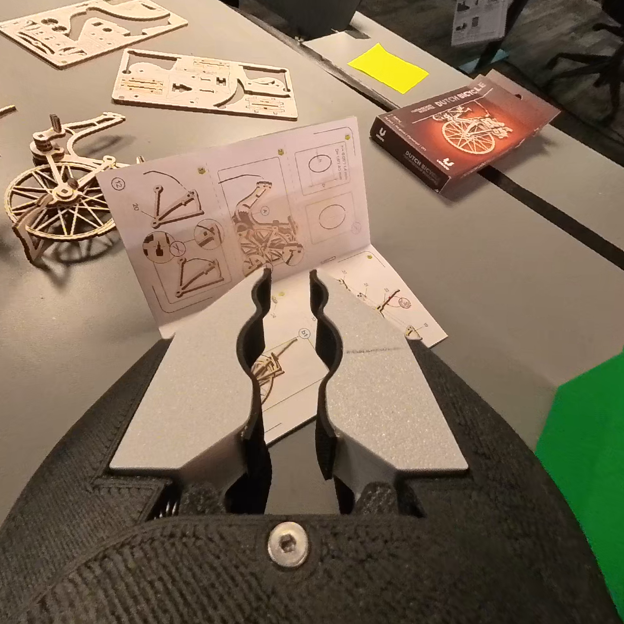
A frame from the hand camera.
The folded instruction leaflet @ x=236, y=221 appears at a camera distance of twenty-one centimetres.
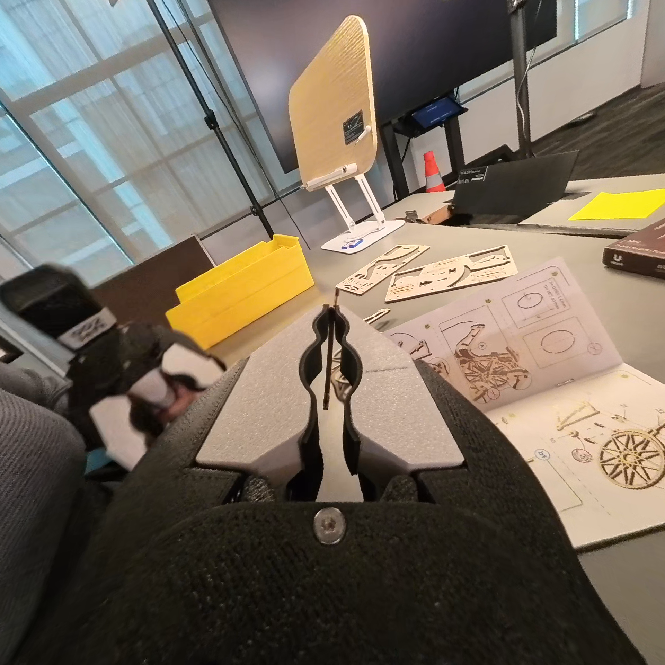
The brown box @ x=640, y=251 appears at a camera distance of twenty-five centimetres.
